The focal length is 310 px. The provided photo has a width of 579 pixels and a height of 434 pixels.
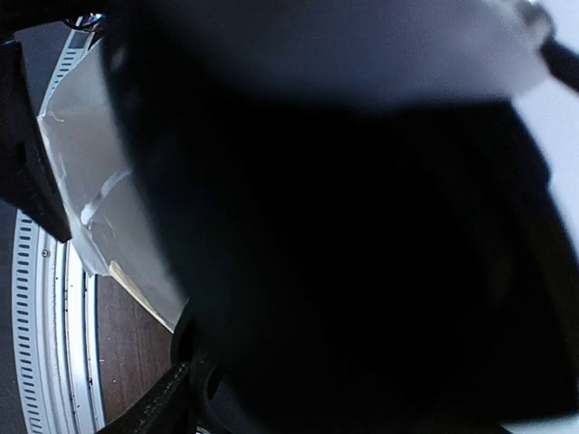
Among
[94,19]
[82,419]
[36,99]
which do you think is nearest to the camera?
[82,419]

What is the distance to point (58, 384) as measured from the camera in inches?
10.93

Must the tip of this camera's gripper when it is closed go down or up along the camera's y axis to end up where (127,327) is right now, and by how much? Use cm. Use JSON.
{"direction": "down", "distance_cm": 8.9}

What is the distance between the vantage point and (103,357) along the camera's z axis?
0.313m

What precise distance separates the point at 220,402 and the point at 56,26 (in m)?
0.588

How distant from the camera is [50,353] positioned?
0.927 feet

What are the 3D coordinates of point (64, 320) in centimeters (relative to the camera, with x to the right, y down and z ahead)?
(-29.4, 13.5, 30.1)

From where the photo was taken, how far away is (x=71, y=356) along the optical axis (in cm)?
29.5

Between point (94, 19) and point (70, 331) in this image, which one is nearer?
point (70, 331)

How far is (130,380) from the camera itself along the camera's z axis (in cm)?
32.1

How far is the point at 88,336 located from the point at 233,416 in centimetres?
34.6

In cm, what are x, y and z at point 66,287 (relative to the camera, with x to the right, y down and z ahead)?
(-29.0, 9.3, 31.0)

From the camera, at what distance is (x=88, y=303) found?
1.045ft

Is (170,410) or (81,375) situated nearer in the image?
(170,410)

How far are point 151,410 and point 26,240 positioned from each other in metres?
0.391

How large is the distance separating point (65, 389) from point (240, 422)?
1.257 feet

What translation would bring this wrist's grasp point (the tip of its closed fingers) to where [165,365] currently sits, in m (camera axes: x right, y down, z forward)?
(-0.169, 0.141, 0.250)

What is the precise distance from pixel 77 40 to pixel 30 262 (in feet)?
1.139

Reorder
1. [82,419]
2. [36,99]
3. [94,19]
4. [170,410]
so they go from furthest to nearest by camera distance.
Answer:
[94,19] → [36,99] → [82,419] → [170,410]

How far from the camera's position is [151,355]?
33.8cm

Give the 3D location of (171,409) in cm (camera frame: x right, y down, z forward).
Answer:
(-3.5, 5.6, 7.1)

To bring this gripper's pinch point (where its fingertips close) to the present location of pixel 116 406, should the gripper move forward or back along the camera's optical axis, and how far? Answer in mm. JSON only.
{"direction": "forward", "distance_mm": 212}

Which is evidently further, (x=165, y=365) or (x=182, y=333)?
(x=165, y=365)

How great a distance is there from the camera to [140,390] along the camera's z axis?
0.323m

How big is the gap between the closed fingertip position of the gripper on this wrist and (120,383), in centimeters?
35.9

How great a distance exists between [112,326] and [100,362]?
0.053 meters

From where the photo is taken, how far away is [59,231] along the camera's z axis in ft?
0.285
